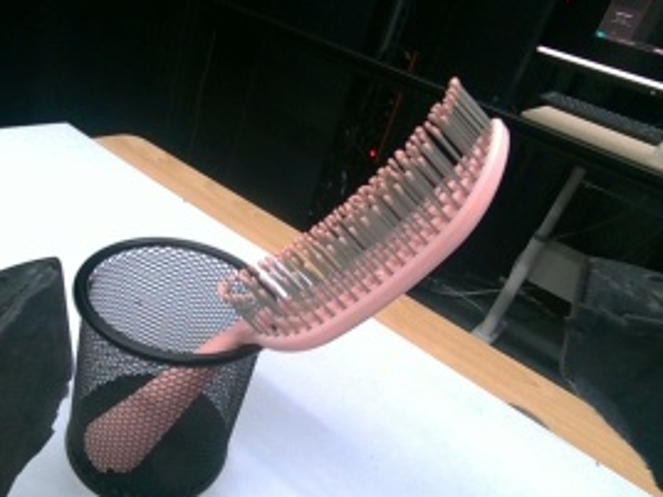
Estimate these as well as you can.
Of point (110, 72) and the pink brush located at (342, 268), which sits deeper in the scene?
My answer is point (110, 72).
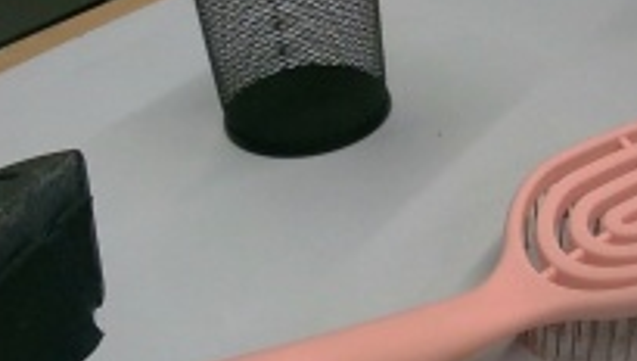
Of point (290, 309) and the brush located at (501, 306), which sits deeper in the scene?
My answer is point (290, 309).
